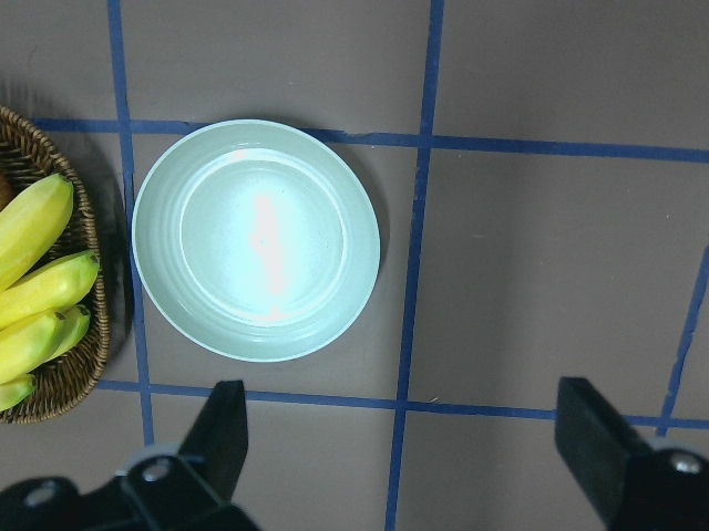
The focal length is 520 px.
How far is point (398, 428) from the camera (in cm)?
48.1
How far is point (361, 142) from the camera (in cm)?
40.4
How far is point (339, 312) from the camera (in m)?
0.43
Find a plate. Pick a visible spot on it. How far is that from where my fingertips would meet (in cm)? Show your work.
Where the fingertips would meet: pixel (400, 389), depth ~ 15.9 cm
Plate: pixel (257, 232), depth ~ 42.2 cm
Ahead = object depth - fingertip depth = 42.2 - 15.9 = 26.3 cm
Right of the fingertips ~ -9.7 cm
Down from the fingertips ~ -6.4 cm
Straight-line distance = sqrt(ahead**2 + right**2 + down**2) = sqrt(26.3**2 + (-9.7)**2 + (-6.4)**2) = 28.8 cm
